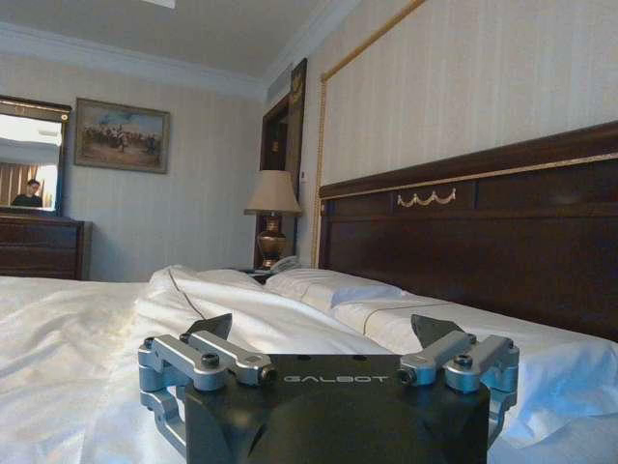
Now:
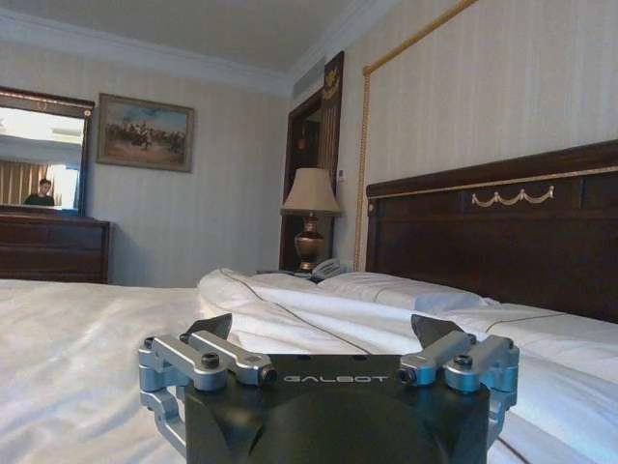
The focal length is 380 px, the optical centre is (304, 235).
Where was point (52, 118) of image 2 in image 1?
[30, 122]
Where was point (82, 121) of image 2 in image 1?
[59, 125]
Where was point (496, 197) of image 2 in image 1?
[415, 198]
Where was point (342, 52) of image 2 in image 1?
[305, 59]
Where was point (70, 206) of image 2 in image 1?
[53, 206]
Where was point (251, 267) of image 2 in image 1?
[226, 265]
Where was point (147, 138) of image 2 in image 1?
[123, 141]
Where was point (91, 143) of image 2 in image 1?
[68, 146]
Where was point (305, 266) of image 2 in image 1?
[267, 263]
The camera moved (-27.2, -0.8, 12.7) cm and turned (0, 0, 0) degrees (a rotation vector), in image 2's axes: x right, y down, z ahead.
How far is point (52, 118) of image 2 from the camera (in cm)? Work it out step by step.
In image 1: (30, 122)
Lens distortion: small
With the camera's turn undone = (30, 122) rotated by (0, 0, 0) degrees = (30, 122)
Parallax in x = 30 − 52 = -22 px
Pixels from centre = 30 − 304 = -274 px
Depth = (focal length × move right − pixels from centre × move ahead) ÷ parallax = (380 × (-27.2) − (-274) × 12.7) ÷ (-22) = (-10336 − (-3479.8)) ÷ (-22) = -6856.2 ÷ (-22) = 311.6 cm
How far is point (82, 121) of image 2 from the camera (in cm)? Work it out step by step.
In image 1: (59, 125)
Lens distortion: small
With the camera's turn undone = (59, 125) rotated by (0, 0, 0) degrees = (59, 125)
Parallax in x = 59 − 82 = -23 px
Pixels from centre = 59 − 304 = -245 px
Depth = (focal length × move right − pixels from centre × move ahead) ÷ parallax = (380 × (-27.2) − (-245) × 12.7) ÷ (-23) = (-10336 − (-3111.5)) ÷ (-23) = -7224.5 ÷ (-23) = 314.1 cm
